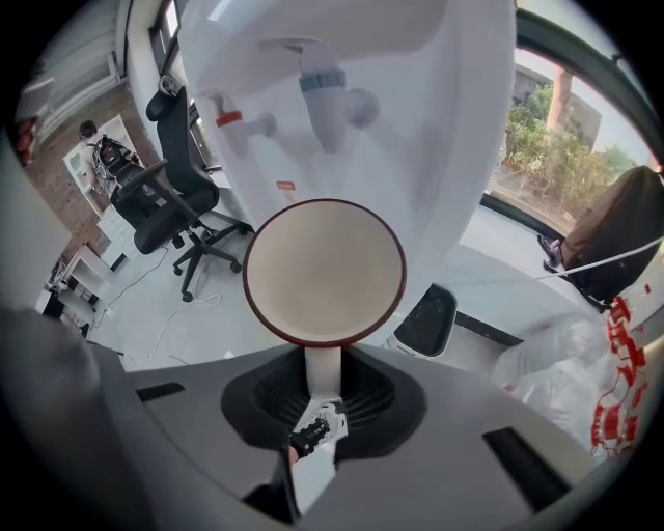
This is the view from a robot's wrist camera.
[request] Checking: how far is the cup at (323, 271) from my camera right now?
[reply] 3.7 inches
[request] What's the as-the-crow-flies distance from point (240, 329) to the cup at (323, 271)?
[reply] 31.5 inches
[request] Quick check: how far is point (282, 140) from point (286, 154)?
[reply] 0.6 inches
[request] If I drew a straight line from point (413, 174) to point (466, 335), how long would it be?
[reply] 30.6 inches
[request] Figure out the depth difference between point (215, 271) and the closer point (466, 335)
[reply] 15.5 inches
[request] Give me the depth of point (413, 174).
[reply] 3.7 inches
[request] Give me the direct distance from point (447, 353) to point (215, 271).
[reply] 53.8 inches
[request] Give me the range from the camera to point (240, 329).
[reply] 26.7 inches
